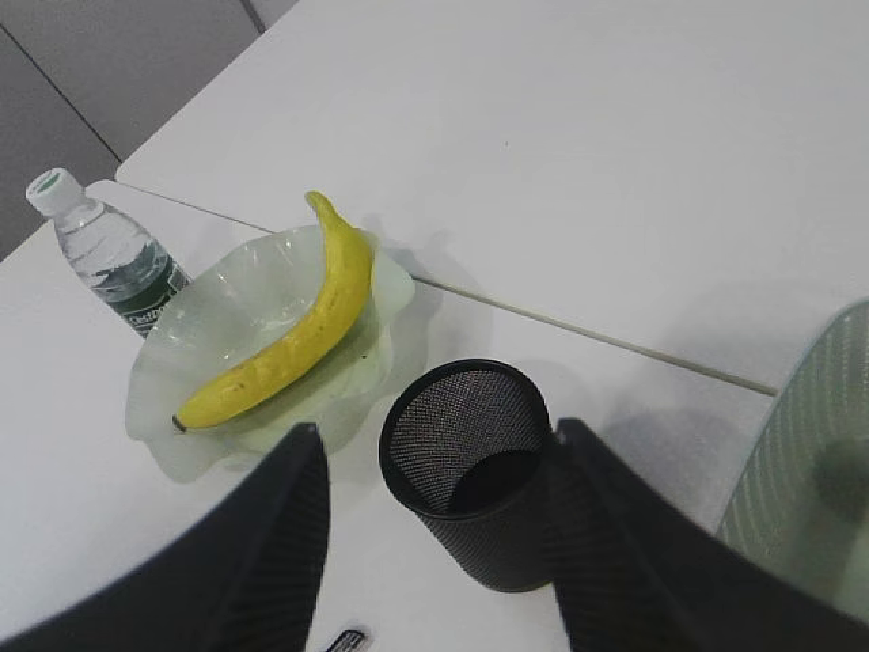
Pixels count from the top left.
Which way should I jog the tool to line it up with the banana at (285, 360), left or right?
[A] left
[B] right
A
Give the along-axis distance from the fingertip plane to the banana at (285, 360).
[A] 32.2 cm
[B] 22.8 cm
A
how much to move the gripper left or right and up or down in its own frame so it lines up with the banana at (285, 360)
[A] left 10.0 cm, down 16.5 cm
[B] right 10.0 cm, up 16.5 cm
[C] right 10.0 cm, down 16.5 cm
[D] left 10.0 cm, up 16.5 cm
A
